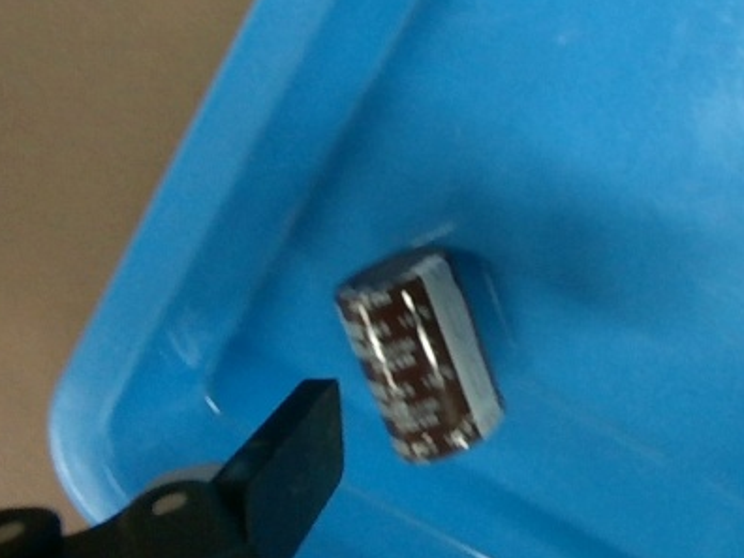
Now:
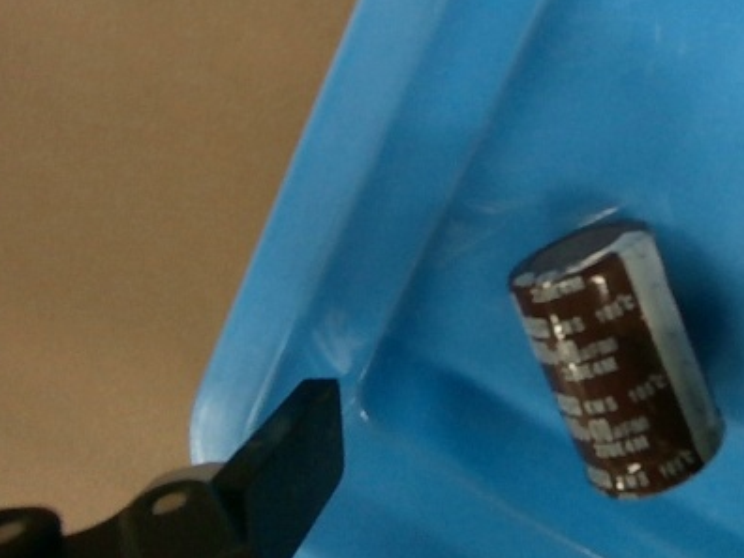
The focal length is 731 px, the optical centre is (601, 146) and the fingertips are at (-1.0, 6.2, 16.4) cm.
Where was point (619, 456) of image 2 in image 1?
[415, 430]
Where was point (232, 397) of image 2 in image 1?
[92, 387]
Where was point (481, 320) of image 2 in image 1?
[316, 321]
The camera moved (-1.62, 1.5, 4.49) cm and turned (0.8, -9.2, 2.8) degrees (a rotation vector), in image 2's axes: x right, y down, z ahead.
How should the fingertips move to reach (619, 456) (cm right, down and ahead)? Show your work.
Same point in image 1: (415, 430)
Lens distortion: small
Corrected for the turn = (415, 430) rotated by (-0.8, 9.2, -2.8) degrees = (549, 440)
Parallax in x = 549 − 619 = -70 px
Pixels from centre = 549 − 601 = -52 px
Depth = (focal length × move right − pixels from centre × move ahead) ÷ parallax = (731 × (-1.62) − (-52) × 4.49) ÷ (-70) = (-1184.22 − (-233.48)) ÷ (-70) = -950.74 ÷ (-70) = 13.6 cm
Right of the camera = (x − centre x) × depth ÷ focal length = (619 − 601) × 13.6 ÷ 731 = 0.3 cm
Down from the camera = (y − centre y) × depth ÷ focal length = (456 − 146) × 13.6 ÷ 731 = 5.8 cm
From the fingertips = (right, down, depth) − fingertips = (0.3, 5.8, 13.6) − (-1.0, 6.2, 16.4) = (1.3, -0.4, -2.8) cm
Between the fingers? maybe
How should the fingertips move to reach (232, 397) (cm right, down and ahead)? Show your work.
Same point in image 1: (92, 387)
Lens distortion: small, but the parallax is too slight for a reliable depth
Depth ≈ 14.5 cm
Right of the camera = (x − centre x) × depth ÷ focal length = (232 − 601) × 14.5 ÷ 731 = -7.3 cm
Down from the camera = (y − centre y) × depth ÷ focal length = (397 − 146) × 14.5 ÷ 731 = 5.0 cm
From the fingertips = (right, down, depth) − fingertips = (-7.3, 5.0, 14.5) − (-1.0, 6.2, 16.4) = (-6.3, -1.2, -1.9) cm
Between the fingers? no
